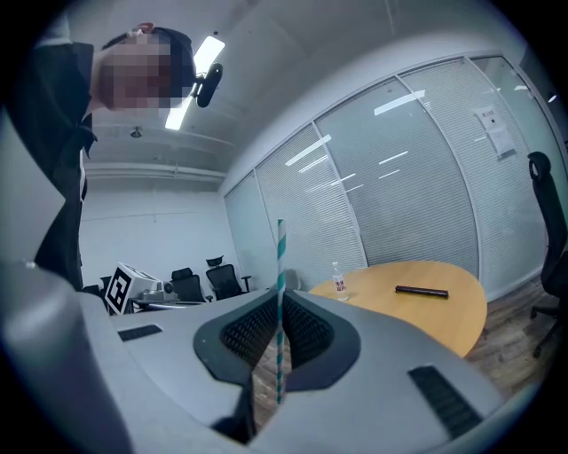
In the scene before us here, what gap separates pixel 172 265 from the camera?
1.850 meters

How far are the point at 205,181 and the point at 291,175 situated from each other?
84.12 inches

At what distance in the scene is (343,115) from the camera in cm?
113.3

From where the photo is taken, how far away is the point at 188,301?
1.654m

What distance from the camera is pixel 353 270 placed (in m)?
1.263

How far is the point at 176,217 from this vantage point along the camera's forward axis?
2084 millimetres

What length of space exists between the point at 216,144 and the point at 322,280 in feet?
10.488

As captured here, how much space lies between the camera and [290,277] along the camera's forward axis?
1.586 meters

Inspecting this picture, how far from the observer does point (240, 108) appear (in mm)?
1940

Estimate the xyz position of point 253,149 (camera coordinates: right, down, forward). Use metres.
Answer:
(-0.527, -1.243, 2.010)

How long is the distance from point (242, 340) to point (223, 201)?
3.073m

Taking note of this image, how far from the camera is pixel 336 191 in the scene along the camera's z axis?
51.40 inches

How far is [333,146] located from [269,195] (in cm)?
105.8

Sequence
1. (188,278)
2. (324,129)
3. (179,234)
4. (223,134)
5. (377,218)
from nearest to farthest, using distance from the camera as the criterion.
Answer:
(377,218) → (324,129) → (188,278) → (179,234) → (223,134)

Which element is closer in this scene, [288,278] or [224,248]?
[288,278]

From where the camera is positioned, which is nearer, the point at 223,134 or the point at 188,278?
the point at 188,278

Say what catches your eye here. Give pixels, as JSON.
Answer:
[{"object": "green-and-white striped straw", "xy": [280, 301]}]

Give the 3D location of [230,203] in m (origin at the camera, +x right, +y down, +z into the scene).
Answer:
(-1.117, -0.430, 2.590)
